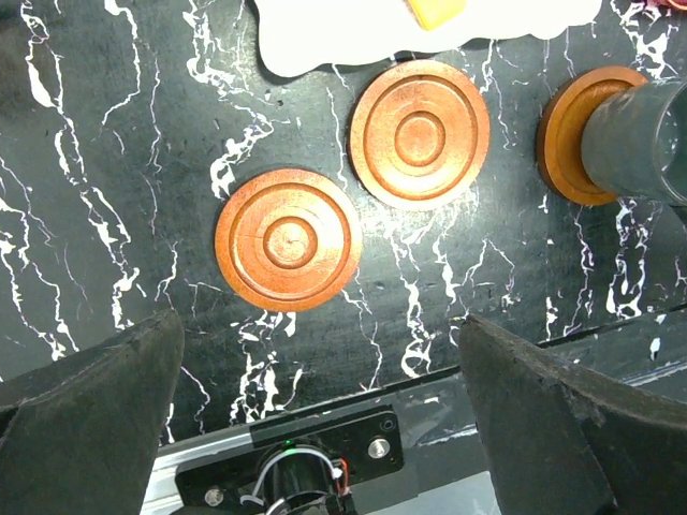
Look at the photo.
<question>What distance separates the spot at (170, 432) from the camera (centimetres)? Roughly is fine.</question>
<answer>38 centimetres</answer>
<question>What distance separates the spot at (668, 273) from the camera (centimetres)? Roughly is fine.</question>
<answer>45 centimetres</answer>
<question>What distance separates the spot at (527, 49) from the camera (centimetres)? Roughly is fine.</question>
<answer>36 centimetres</answer>
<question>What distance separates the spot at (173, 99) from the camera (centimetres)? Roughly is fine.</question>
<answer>31 centimetres</answer>
